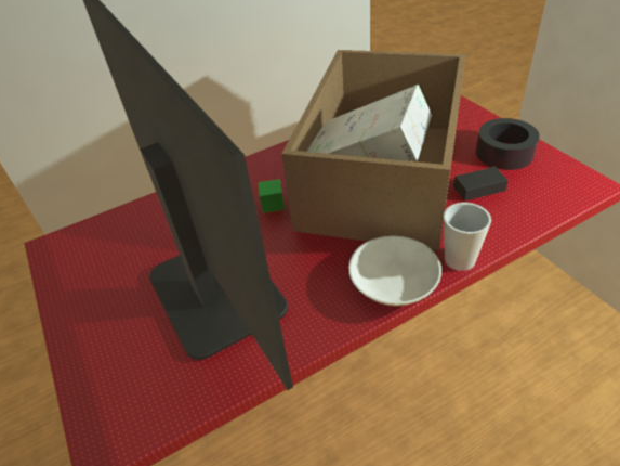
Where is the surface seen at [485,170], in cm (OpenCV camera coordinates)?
(33.2, -11.8, 95.1)

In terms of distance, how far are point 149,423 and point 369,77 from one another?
2.570ft

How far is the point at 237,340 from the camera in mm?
747

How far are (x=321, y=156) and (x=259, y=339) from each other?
12.28 inches

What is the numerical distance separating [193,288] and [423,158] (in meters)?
0.534

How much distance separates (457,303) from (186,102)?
134.5cm

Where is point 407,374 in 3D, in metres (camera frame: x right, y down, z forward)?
(0.277, 0.402, 1.433)

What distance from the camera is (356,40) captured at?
1.446 m

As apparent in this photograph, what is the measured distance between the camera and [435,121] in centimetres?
109.7

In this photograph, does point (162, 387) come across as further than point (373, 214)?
No

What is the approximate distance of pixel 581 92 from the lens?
1.331m

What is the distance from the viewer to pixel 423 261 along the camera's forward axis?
81.3 cm

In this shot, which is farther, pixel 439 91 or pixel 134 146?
pixel 134 146

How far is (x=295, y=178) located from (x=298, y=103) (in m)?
0.706

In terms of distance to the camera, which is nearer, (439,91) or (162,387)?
(162,387)

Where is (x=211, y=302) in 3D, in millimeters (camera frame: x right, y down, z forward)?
(-155, 110, 793)

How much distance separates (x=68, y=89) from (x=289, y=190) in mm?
634

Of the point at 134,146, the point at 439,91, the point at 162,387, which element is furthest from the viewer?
the point at 134,146

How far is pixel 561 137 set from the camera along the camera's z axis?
1.446 meters

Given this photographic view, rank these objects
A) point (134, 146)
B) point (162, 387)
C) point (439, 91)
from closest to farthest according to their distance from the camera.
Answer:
point (162, 387), point (439, 91), point (134, 146)

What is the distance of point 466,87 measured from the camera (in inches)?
100.78

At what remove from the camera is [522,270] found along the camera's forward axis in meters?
1.670

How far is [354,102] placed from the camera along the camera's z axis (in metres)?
1.119
